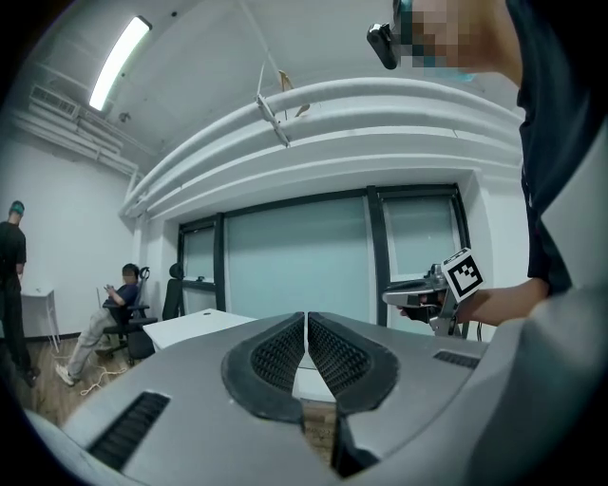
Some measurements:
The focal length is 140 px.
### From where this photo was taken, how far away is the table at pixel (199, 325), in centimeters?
Approx. 77cm.

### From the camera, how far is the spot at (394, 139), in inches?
Approx. 33in.

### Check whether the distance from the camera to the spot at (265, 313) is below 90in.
Yes.

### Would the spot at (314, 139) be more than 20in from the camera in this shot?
Yes.

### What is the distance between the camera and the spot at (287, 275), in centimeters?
Approx. 138cm.

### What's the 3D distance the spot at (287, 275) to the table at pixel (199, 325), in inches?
Approx. 34in.

